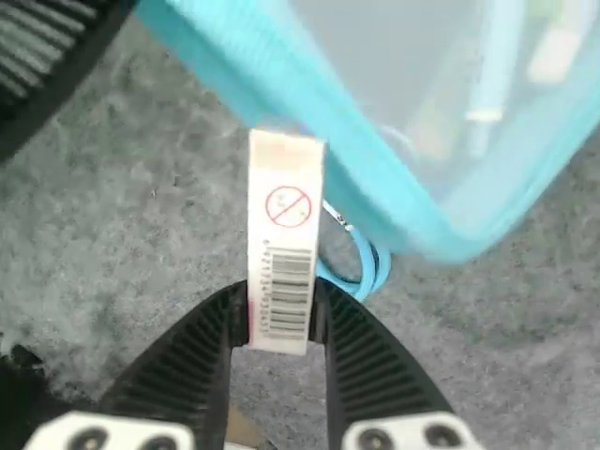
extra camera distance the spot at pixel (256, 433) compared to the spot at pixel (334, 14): 84 mm
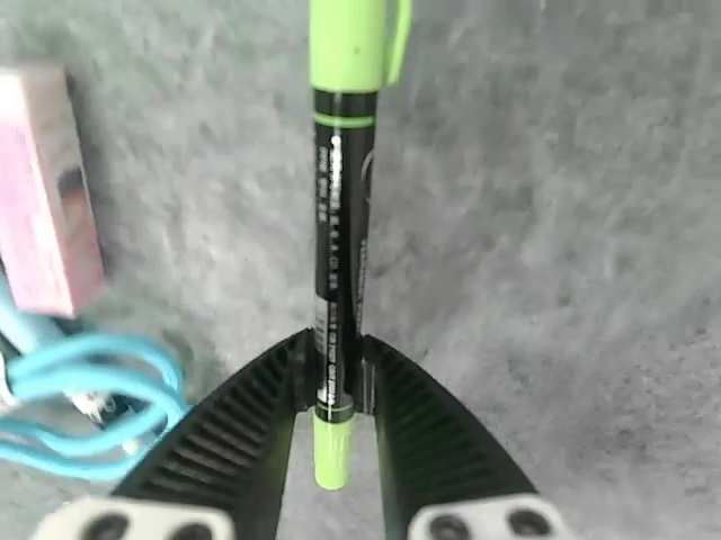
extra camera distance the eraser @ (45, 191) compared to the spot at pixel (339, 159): 21 mm
